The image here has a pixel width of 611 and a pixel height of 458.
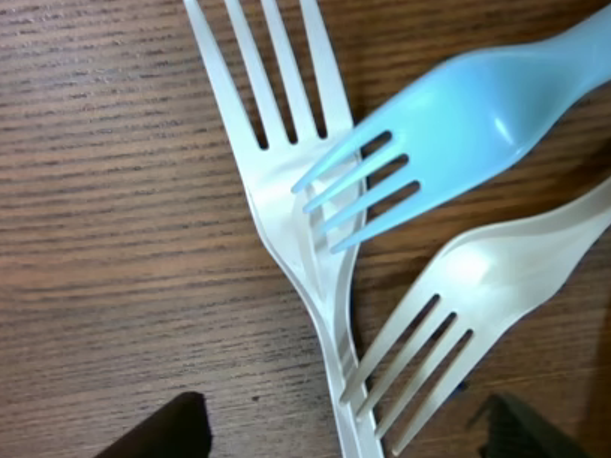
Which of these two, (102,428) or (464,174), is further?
(102,428)

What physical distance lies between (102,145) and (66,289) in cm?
3.8

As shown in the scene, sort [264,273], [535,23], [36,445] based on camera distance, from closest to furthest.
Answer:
1. [535,23]
2. [264,273]
3. [36,445]

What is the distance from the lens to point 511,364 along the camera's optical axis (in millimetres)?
118

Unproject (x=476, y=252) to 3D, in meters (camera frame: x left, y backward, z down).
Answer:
(-0.039, -0.108, 0.005)

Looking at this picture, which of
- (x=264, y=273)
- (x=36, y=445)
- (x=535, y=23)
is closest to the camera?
(x=535, y=23)

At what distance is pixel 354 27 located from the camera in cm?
10.1

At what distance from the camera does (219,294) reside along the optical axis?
0.401ft

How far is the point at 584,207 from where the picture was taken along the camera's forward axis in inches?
4.03

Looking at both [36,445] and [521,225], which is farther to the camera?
[36,445]

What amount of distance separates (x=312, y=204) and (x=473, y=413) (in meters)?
0.071

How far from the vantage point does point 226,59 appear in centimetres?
10.7

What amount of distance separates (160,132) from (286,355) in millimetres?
62

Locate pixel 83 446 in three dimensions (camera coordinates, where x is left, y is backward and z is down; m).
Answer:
(0.062, -0.140, 0.061)

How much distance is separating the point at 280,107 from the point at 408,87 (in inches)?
1.09

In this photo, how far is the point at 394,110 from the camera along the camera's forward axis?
99 millimetres

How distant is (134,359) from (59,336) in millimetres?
20

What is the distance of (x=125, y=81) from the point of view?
11.1 cm

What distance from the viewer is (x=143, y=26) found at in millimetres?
107

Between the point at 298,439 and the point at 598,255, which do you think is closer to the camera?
the point at 598,255

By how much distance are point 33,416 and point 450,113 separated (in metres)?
0.135

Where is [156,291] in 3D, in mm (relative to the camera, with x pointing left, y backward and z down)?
(37, -124, 16)

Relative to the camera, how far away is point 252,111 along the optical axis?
4.28 inches
